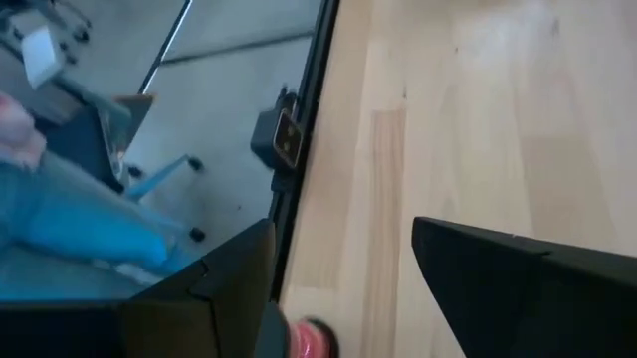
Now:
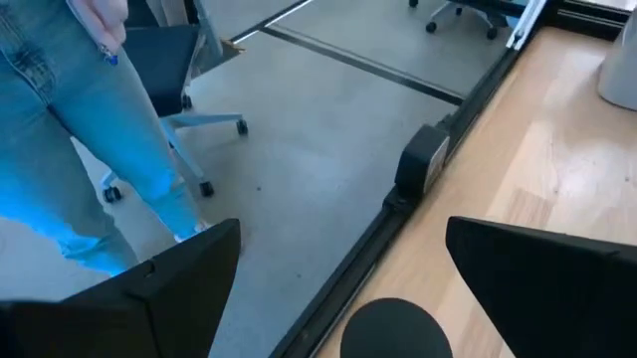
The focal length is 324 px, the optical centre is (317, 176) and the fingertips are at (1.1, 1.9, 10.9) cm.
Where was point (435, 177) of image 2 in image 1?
[304, 143]
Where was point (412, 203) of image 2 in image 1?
[294, 178]
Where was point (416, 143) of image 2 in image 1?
[259, 131]
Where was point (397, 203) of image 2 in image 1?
[281, 185]
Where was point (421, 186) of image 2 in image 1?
[286, 164]
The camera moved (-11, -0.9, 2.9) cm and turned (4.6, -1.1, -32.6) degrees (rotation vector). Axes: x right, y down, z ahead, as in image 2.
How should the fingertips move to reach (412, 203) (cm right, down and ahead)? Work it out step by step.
Match in image 1: (294, 178)
Lens distortion: small
With the camera's turn undone = (294, 178) rotated by (-4.6, 1.1, 32.6) degrees = (295, 192)
Disparity in x = 295 - 412 = -117 px
Pixels from centre = 295 - 317 = -22 px
Depth = (focal length · move right - pixels from centre · move ahead) / disparity = (324 · (-11) - (-22) · 2.9) / (-117) = (-3564 - (-63.8)) / (-117) = -3500.2 / (-117) = 29.9 cm
Right of the camera = (x - centre x) · depth / focal length = (412 - 317) · 29.9 / 324 = 8.8 cm
Down from the camera = (y - centre y) · depth / focal length = (203 - 176) · 29.9 / 324 = 2.5 cm
Offset = (right, down, depth) - fingertips = (8.8, 2.5, 29.9) - (1.1, 1.9, 10.9) = (7.7, 0.6, 19.0) cm
Would closing now pinch that exact spot? no
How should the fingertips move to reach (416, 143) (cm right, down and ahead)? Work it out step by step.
Match in image 1: (259, 131)
Lens distortion: small
With the camera's turn undone = (259, 131) rotated by (-4.6, 1.1, 32.6) degrees = (291, 134)
Disparity in x = 291 - 416 = -125 px
Pixels from centre = 291 - 317 = -26 px
Depth = (focal length · move right - pixels from centre · move ahead) / disparity = (324 · (-11) - (-26) · 2.9) / (-125) = (-3564 - (-75.4)) / (-125) = -3488.6 / (-125) = 27.9 cm
Right of the camera = (x - centre x) · depth / focal length = (416 - 317) · 27.9 / 324 = 8.5 cm
Down from the camera = (y - centre y) · depth / focal length = (143 - 176) · 27.9 / 324 = -2.8 cm
Offset = (right, down, depth) - fingertips = (8.5, -2.8, 27.9) - (1.1, 1.9, 10.9) = (7.4, -4.7, 17.0) cm
Would closing now pinch that exact spot? no
